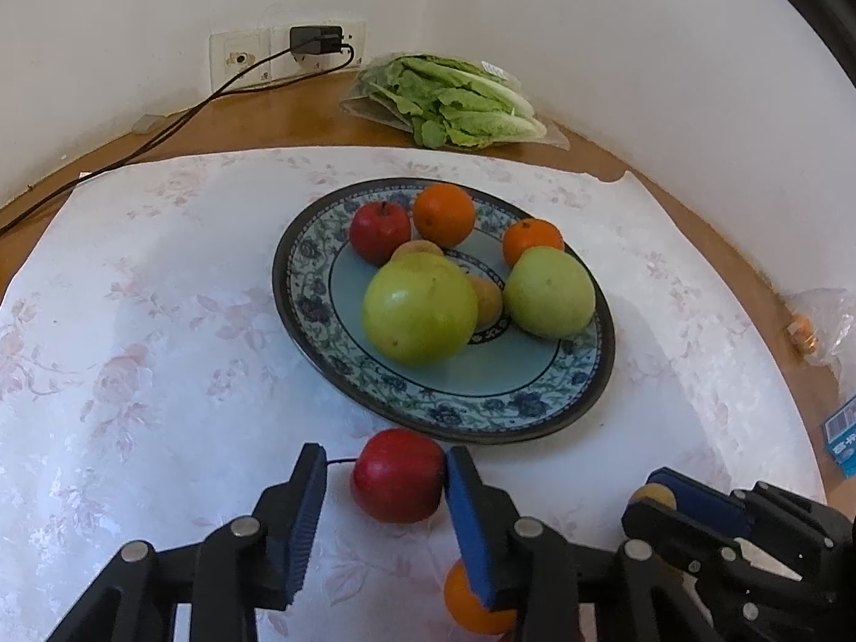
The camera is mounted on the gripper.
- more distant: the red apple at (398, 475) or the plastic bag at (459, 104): The plastic bag.
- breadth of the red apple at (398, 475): 28 millimeters.
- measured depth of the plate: 160 millimeters.
